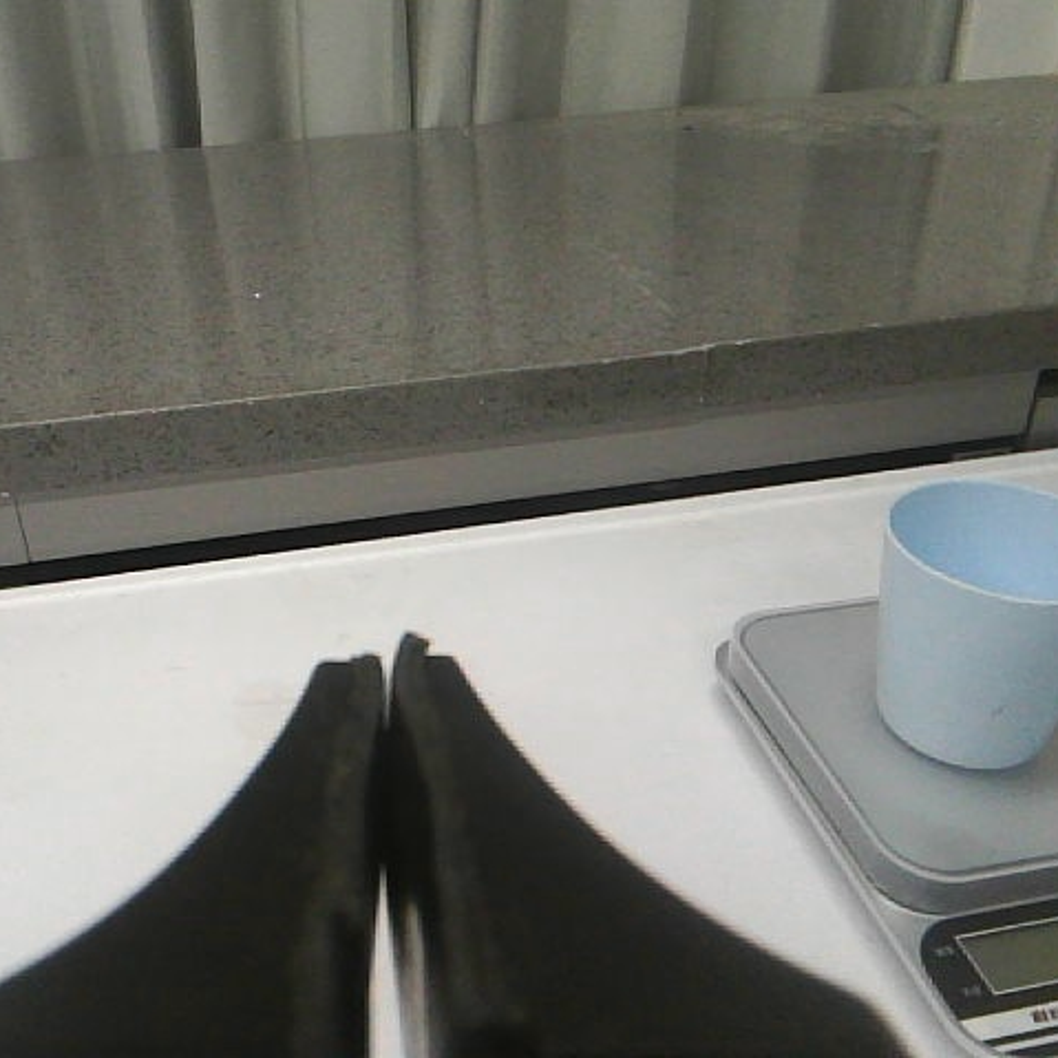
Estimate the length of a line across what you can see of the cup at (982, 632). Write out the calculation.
Real size: about 10.1 cm
Endpoints: (982, 482), (982, 767)
Size in pixels = 767 - 482 = 285 px
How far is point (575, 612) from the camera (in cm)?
54.0
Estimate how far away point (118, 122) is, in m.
1.090
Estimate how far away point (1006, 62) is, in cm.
120.0
